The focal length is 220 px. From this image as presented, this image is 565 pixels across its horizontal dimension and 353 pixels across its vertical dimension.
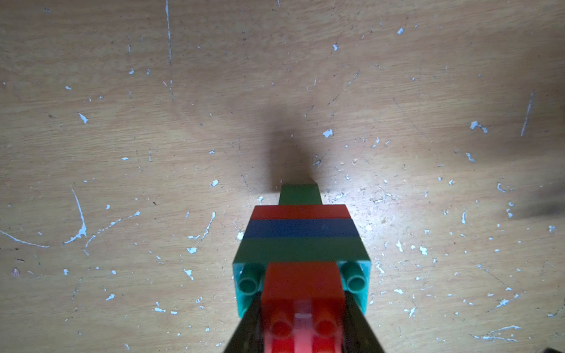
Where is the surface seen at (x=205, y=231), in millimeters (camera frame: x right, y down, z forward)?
(-70, 47, 203)

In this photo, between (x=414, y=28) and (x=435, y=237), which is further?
(x=435, y=237)

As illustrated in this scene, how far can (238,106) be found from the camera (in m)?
0.17

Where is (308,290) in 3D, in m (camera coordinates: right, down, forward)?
(0.010, 0.041, 0.082)

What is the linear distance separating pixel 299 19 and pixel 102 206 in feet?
0.71

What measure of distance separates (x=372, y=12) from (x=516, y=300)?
1.017 feet

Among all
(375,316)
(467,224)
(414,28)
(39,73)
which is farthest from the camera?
(375,316)

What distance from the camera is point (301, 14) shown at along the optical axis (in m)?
0.15

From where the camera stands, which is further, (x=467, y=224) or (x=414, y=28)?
(x=467, y=224)

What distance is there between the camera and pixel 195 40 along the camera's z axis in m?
0.15

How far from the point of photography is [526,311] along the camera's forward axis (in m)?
0.22

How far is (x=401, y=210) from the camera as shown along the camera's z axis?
0.19 m

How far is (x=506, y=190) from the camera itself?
17.9 centimetres

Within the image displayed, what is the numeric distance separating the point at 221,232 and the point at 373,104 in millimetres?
165

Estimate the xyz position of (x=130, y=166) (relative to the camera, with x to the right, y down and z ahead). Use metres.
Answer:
(-0.124, -0.008, 0.186)

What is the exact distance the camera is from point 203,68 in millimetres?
160

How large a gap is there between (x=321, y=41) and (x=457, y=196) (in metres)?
0.17

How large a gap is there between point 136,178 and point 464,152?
0.27 m

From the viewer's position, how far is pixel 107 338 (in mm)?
252

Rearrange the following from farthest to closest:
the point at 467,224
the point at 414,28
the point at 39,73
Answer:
the point at 467,224 > the point at 39,73 > the point at 414,28

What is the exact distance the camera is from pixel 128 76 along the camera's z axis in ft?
0.54

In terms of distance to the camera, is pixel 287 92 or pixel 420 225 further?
pixel 420 225

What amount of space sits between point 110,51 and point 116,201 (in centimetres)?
11.1
